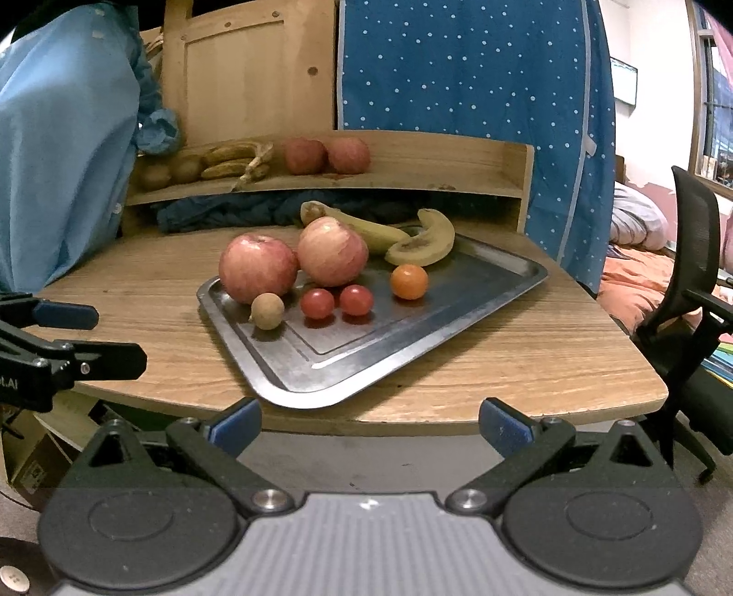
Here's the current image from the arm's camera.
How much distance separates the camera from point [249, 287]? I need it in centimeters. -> around 25.3cm
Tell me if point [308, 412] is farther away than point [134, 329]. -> no
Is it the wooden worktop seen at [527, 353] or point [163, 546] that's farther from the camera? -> the wooden worktop seen at [527, 353]
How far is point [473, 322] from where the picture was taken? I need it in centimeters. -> around 22.9cm
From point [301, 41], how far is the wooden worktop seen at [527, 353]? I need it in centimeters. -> around 57.0cm
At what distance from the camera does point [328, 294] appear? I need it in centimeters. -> around 25.4cm
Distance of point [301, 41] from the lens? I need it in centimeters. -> around 42.0cm
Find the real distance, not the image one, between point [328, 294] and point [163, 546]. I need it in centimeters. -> around 22.6cm
